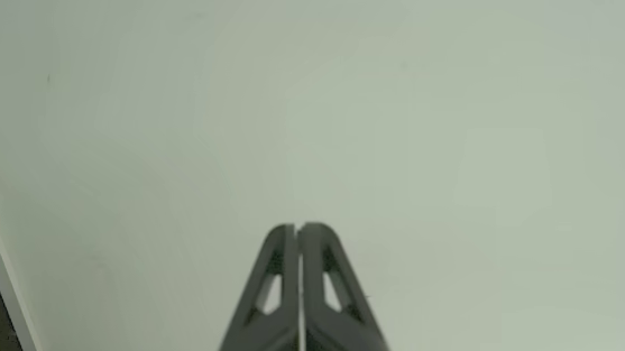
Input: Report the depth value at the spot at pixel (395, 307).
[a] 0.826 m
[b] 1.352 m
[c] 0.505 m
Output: a
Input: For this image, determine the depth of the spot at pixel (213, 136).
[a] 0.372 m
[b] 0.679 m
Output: b
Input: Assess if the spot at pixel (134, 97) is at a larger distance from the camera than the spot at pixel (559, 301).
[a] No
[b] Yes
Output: a
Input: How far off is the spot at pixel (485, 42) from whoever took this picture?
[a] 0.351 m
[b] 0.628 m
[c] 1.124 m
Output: b
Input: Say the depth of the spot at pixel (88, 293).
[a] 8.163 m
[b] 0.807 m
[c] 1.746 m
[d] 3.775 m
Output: b
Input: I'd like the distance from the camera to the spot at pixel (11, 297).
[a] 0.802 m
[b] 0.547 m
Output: a
